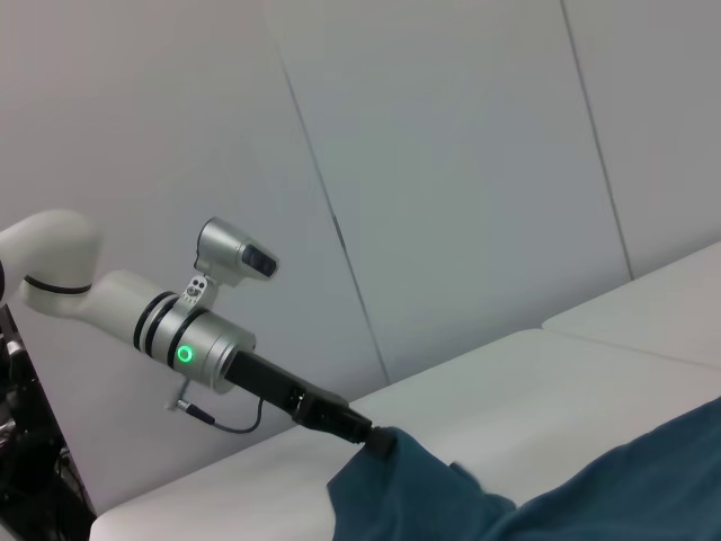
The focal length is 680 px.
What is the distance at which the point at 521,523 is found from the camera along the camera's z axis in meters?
0.47

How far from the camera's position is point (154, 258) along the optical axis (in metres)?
0.83

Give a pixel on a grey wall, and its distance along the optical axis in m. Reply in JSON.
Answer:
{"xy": [452, 169], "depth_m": 0.926}

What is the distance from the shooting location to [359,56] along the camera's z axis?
87.4cm

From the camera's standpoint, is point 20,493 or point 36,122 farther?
point 20,493

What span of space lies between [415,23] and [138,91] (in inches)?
14.09

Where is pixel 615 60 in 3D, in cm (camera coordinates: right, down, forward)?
(34.8, -30.0, 96.6)

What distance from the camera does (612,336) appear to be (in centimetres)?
78.5

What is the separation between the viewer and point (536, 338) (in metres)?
0.86

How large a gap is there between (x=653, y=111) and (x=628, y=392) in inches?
20.62

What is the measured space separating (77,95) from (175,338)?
0.39 metres

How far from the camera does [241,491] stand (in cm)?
71.7

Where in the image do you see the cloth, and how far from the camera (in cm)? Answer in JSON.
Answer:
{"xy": [587, 497], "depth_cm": 46.5}

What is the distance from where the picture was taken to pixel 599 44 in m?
0.96

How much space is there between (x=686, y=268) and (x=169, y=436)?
715mm

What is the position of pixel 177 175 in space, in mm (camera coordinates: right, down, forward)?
(-229, -120, 828)

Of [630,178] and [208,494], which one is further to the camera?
[630,178]

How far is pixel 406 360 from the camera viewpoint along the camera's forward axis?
0.94m
